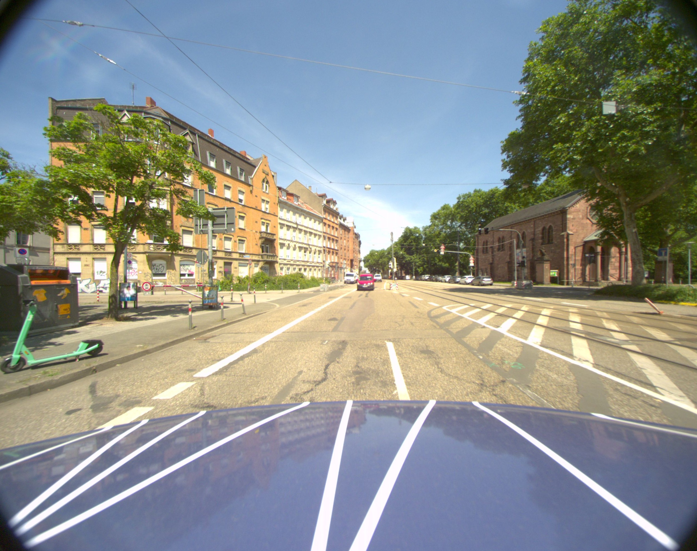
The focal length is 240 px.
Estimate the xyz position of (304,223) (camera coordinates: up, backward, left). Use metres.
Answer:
(10.77, -48.56, 9.00)

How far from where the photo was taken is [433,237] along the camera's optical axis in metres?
74.3

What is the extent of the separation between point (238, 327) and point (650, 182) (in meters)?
28.3

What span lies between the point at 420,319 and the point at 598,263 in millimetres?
34243

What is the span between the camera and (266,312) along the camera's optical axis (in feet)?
38.7

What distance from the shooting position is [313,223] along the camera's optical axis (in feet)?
170

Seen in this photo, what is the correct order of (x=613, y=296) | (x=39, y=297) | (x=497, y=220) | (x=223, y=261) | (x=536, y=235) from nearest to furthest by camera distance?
(x=39, y=297) < (x=613, y=296) < (x=223, y=261) < (x=536, y=235) < (x=497, y=220)

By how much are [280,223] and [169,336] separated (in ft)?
122

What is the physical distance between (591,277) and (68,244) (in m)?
58.7

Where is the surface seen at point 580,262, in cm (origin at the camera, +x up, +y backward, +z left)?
(190, -3049, -2872)

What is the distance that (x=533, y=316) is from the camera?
8.61m

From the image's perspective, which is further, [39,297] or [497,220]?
[497,220]

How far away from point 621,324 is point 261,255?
37449 millimetres

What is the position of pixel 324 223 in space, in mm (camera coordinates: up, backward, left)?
(12600, -56004, 5786)

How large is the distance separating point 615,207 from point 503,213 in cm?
3688

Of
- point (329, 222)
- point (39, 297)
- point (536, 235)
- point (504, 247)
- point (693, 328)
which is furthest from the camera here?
point (329, 222)

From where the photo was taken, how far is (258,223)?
37101mm

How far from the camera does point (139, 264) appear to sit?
965 inches

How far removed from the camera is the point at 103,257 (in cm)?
2439

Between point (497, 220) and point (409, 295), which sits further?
point (497, 220)

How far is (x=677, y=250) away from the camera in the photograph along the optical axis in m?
51.4

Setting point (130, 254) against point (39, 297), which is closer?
point (39, 297)

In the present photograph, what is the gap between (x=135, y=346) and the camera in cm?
590
